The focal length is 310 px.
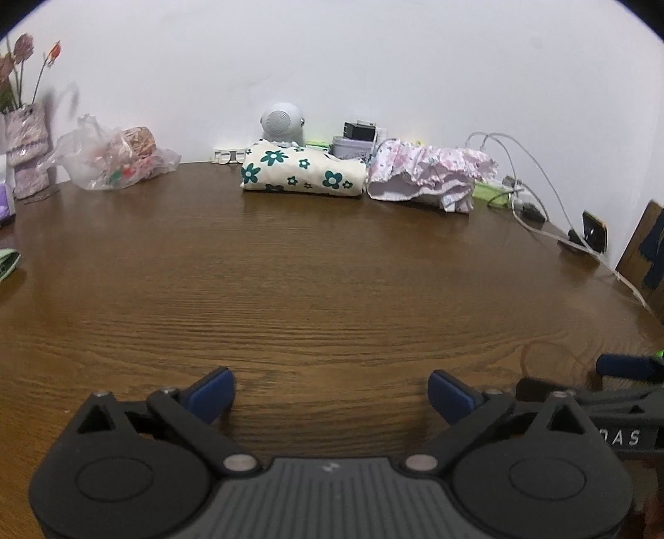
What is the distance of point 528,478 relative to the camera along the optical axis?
4.7 cm

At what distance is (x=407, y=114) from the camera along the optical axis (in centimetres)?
58.1

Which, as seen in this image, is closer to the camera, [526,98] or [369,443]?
[369,443]

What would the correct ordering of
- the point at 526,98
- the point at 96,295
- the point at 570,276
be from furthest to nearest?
the point at 526,98 → the point at 570,276 → the point at 96,295

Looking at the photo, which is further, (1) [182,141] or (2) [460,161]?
(1) [182,141]

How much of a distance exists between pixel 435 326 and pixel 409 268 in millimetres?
84

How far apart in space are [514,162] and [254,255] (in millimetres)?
711

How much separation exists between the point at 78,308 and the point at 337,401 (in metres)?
0.22

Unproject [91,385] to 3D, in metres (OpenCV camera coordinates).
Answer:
(-0.147, 0.054, 0.140)

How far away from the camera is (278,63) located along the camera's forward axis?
504 mm

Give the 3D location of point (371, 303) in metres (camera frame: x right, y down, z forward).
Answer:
(0.030, 0.005, 0.234)

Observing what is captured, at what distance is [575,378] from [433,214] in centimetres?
30.7

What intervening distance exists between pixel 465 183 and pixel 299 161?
0.790ft

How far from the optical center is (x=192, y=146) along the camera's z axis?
0.59 meters

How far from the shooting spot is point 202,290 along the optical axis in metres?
0.23

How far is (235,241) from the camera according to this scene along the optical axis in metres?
0.30

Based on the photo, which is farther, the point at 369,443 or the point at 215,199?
the point at 215,199

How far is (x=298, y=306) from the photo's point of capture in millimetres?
223

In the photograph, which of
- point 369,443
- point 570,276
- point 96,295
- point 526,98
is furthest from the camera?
point 526,98

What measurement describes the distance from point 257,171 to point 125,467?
441mm

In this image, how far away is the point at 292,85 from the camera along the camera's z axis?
53.7 cm

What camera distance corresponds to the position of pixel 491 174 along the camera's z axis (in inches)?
14.10

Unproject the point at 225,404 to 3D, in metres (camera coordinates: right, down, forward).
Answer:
(-0.049, 0.049, 0.128)
